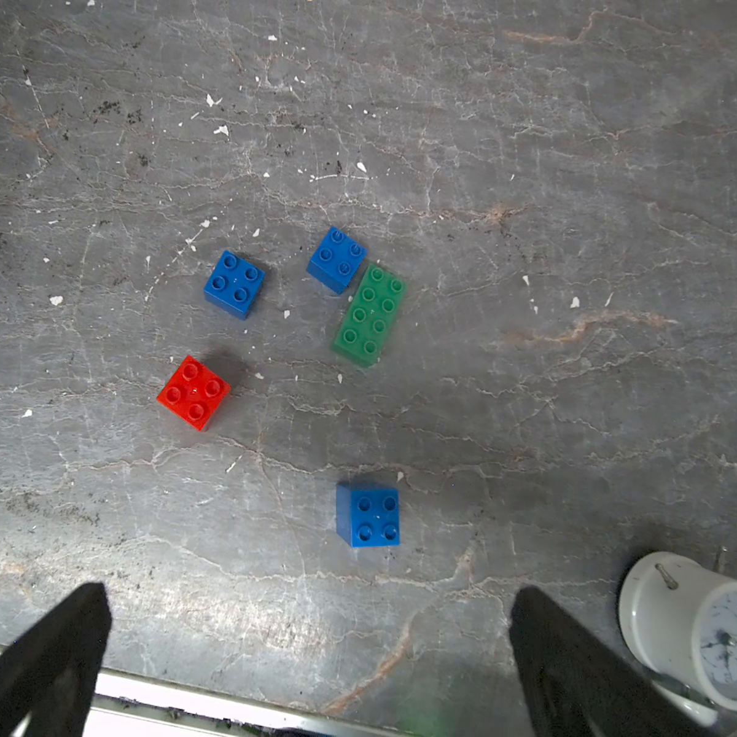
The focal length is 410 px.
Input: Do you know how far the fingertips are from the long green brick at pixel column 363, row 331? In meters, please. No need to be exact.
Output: Looks like 0.22 meters.
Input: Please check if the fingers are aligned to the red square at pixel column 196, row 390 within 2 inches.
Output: no
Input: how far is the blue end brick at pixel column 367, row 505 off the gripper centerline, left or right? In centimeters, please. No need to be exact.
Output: 3 centimeters to the right to line up with the blue end brick at pixel column 367, row 505.
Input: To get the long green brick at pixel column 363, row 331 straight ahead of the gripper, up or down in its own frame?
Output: For pointing at the long green brick at pixel column 363, row 331, the required vertical shift in the gripper's own frame is down.
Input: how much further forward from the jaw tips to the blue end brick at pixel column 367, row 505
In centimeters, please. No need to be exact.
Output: About 13 centimeters.
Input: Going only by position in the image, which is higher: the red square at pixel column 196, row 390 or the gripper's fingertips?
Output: In the image, the red square at pixel column 196, row 390 appears higher than the gripper's fingertips.
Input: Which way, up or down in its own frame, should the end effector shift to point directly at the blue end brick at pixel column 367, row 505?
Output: To aim directly at the blue end brick at pixel column 367, row 505, the end effector must shift, in its own frame, down.
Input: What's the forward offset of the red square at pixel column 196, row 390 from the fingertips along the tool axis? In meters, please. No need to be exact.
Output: 0.16 meters or so.
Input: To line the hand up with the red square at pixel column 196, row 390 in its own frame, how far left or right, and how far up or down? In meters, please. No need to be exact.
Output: In the gripper's own frame, pointing the fingers straight at the red square at pixel column 196, row 390 calls for a shift of 0.07 meters to the left and 0.03 meters down.
